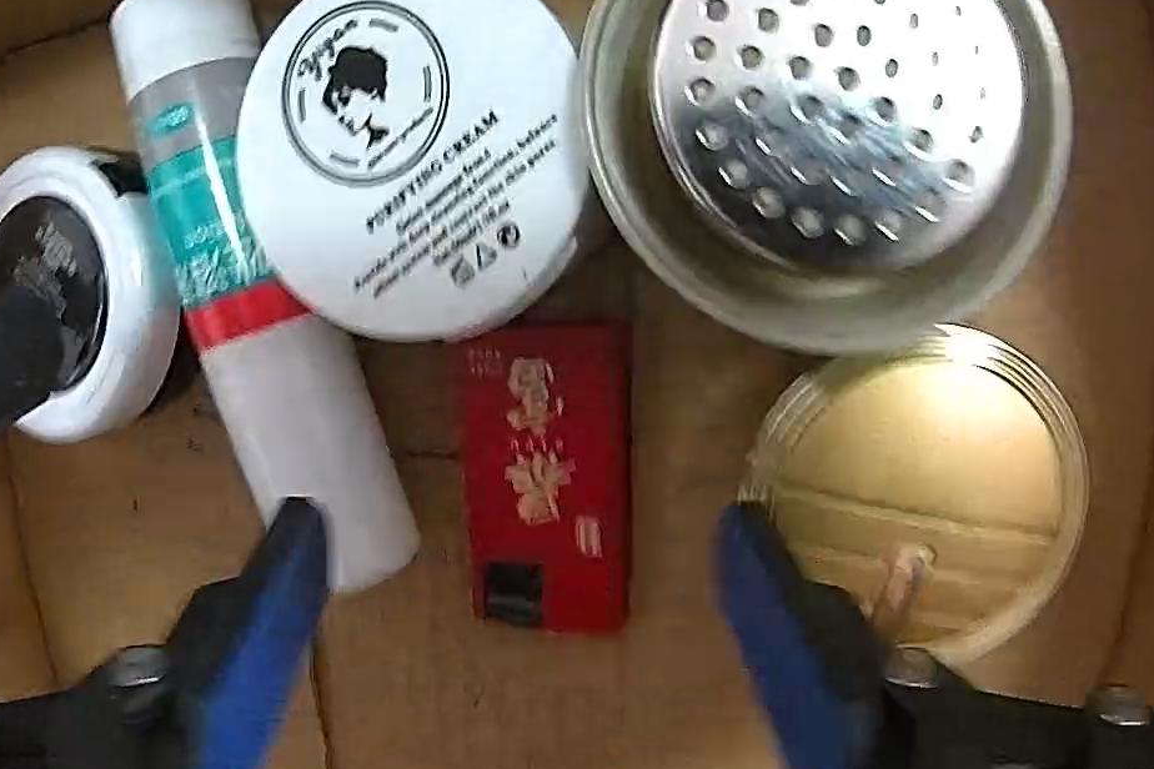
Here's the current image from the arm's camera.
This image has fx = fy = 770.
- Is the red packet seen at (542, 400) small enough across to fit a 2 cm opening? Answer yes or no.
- no
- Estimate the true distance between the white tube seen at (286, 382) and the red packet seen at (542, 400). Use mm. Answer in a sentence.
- The real-world distance between the white tube seen at (286, 382) and the red packet seen at (542, 400) is approximately 52 mm.
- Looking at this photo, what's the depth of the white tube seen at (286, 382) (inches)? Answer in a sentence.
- The camera sees the white tube seen at (286, 382) at a depth of 5.9 in.
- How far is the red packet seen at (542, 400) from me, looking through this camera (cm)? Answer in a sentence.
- Looking through the camera, the red packet seen at (542, 400) is about 15.4 cm away.
